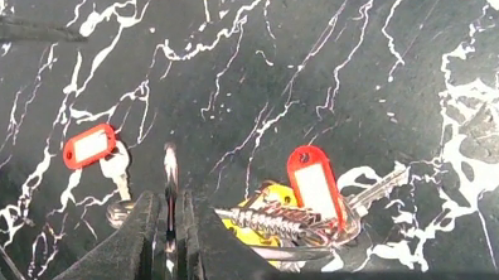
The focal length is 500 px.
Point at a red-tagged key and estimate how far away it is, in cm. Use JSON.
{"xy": [92, 144], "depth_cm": 34.3}
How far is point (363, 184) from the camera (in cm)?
24.8
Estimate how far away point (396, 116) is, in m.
0.242
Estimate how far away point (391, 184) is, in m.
0.241
